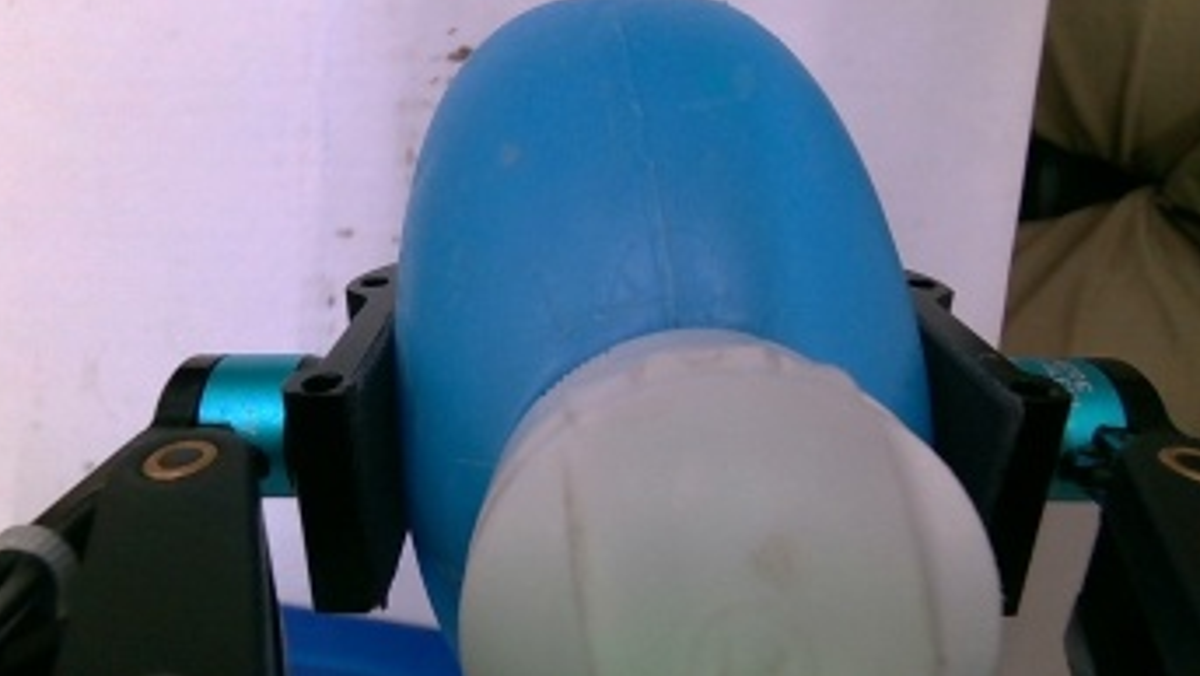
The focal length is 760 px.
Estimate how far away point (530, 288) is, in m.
0.083
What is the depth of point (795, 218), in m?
0.086
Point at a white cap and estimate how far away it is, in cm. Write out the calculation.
Position in the image: (729, 569)
Opposite edges: (476, 527), (976, 522)
Span in pixels = √((976 - 476)² + (527 - 522)²) = 500 px
True span ≈ 3.9 cm
Distance from the camera = focal length × true span / span in pixels = 760 × 3.9 / 500 = 5.9 cm
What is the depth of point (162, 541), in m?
0.062
